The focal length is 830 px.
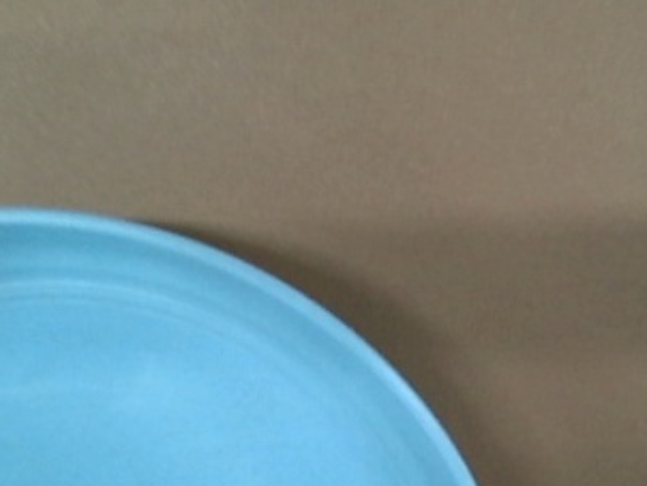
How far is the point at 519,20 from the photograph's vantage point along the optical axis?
0.18 meters

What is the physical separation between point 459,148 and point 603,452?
7.7 cm

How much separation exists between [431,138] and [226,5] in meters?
0.05

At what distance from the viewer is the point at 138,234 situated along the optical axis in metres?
0.16

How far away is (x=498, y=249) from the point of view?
0.592 feet

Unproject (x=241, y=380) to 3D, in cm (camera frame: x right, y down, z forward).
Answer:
(-1.8, 3.0, 18.2)

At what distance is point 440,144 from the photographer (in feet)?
0.59

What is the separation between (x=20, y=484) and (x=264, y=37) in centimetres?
11.2

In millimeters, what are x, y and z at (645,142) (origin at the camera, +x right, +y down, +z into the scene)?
(70, -22, 176)

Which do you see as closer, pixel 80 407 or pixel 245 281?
pixel 245 281

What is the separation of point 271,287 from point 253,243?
2.7cm

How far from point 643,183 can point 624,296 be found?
0.03m

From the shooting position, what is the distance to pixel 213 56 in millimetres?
181

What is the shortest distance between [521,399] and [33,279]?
10.9 centimetres

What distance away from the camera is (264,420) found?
0.601ft

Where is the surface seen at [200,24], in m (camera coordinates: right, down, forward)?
(-0.025, -0.046, 0.180)

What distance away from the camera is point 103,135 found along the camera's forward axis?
0.604ft

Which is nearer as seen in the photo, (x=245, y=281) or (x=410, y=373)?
(x=245, y=281)

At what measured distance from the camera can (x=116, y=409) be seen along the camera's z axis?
18.6 cm

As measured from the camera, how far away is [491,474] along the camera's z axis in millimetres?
186
